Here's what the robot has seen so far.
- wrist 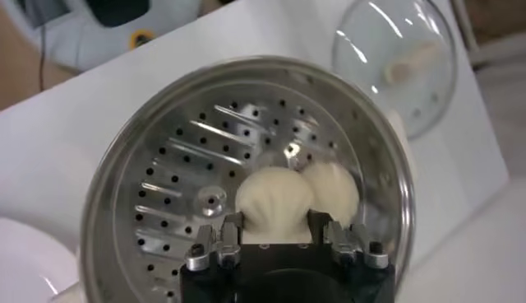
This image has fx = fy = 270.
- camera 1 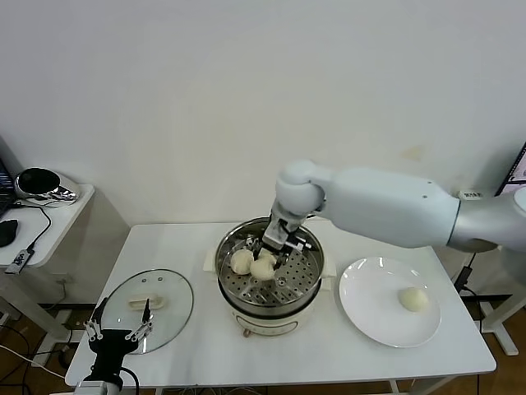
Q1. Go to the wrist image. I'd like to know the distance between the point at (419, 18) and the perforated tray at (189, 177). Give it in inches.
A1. ~21.4 inches

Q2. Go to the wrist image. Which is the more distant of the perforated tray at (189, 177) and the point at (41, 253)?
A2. the point at (41, 253)

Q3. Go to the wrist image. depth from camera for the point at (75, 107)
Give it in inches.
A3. ~14.6 inches

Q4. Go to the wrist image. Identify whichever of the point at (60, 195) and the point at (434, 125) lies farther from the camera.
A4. the point at (434, 125)

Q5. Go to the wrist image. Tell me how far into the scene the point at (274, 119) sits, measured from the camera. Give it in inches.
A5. ~11.8 inches

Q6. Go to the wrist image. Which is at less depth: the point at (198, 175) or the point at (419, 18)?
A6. the point at (198, 175)

